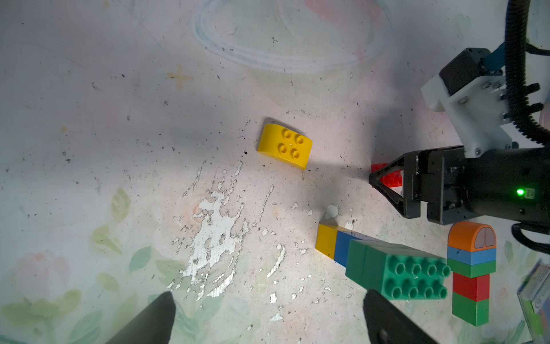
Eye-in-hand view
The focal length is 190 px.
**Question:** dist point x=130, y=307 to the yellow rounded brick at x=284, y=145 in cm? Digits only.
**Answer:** 21.8

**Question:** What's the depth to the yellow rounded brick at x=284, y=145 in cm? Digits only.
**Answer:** 21.0

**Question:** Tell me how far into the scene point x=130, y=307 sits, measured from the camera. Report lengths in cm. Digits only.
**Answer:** 19.1

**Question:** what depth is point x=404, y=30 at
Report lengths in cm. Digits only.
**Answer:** 28.5

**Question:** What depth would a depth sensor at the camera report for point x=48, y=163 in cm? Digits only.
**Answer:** 17.0

